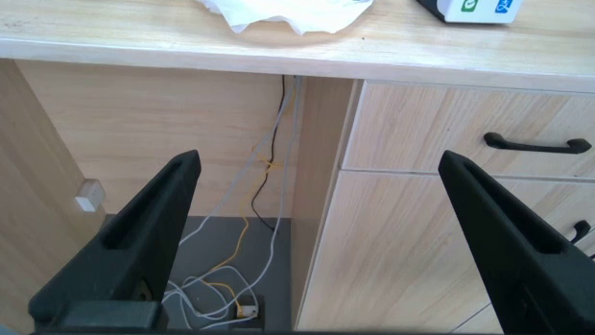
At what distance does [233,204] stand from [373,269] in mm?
737

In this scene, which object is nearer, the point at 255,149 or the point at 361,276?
the point at 361,276

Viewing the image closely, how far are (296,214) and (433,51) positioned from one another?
724 mm

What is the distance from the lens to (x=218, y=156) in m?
1.048

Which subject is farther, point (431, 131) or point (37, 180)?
point (37, 180)

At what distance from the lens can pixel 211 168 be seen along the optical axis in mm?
1086

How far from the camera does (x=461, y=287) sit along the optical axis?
69.3 centimetres

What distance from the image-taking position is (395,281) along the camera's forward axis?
65.2cm

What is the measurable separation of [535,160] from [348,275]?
37.2 centimetres

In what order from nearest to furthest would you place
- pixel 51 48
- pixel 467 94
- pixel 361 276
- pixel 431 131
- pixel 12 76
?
1. pixel 51 48
2. pixel 467 94
3. pixel 431 131
4. pixel 361 276
5. pixel 12 76

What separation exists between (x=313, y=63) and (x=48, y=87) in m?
0.889

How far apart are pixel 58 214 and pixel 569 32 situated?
4.127 ft

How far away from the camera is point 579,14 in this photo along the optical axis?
1.340ft

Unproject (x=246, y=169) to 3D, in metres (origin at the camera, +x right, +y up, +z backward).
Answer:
(-0.181, -0.009, -1.088)

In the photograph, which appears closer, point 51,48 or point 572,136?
point 51,48

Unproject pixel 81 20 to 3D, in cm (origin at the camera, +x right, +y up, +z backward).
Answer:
(-23.0, 15.6, -33.7)

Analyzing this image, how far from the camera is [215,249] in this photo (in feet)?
3.838

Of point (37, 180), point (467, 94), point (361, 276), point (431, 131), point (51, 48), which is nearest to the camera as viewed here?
point (51, 48)

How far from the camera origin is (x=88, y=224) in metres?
1.126

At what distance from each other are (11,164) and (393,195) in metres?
0.938

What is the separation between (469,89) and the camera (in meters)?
0.354

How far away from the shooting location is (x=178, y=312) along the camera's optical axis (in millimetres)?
1034

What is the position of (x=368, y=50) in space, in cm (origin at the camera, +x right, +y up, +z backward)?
(7.2, 11.9, -32.7)
